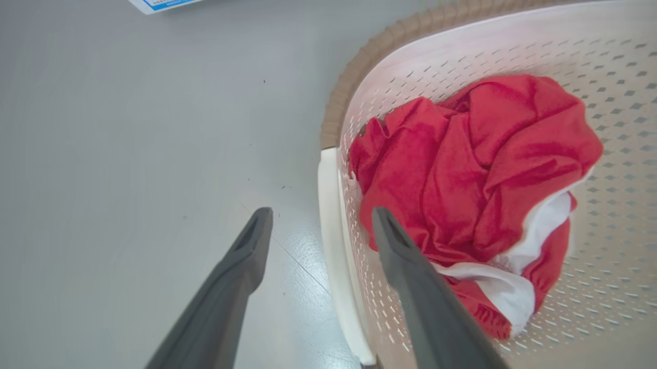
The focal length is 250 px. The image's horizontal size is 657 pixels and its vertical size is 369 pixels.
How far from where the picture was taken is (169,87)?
0.945 ft

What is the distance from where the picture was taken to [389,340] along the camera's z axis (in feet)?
0.59

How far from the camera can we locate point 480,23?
0.445 ft

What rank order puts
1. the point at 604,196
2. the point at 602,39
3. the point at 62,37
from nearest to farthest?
the point at 602,39, the point at 604,196, the point at 62,37

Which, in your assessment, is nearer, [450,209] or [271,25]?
[450,209]

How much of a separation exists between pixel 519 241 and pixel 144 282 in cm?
39.5

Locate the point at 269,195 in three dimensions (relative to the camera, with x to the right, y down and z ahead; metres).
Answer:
(-0.066, 0.021, 0.289)

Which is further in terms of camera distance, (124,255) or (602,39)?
(124,255)

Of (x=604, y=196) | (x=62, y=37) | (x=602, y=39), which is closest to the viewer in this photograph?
(x=602, y=39)

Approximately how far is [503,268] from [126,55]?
450 mm

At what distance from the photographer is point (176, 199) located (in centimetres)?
29.5

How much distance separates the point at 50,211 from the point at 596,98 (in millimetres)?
620

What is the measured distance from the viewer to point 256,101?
28.4 cm

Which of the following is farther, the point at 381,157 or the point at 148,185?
the point at 148,185

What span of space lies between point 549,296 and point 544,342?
0.06 m

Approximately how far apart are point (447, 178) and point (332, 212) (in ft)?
0.46

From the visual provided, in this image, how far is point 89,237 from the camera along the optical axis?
0.31 m

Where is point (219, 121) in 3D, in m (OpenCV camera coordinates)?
(-0.123, -0.064, 0.287)

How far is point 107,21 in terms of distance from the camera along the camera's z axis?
28.8cm

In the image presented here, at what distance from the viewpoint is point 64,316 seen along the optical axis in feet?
1.03

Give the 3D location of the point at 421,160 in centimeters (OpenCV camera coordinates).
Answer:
(9.1, -1.6, 24.3)

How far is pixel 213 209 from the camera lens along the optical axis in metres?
0.29

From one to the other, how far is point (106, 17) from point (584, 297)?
588 millimetres
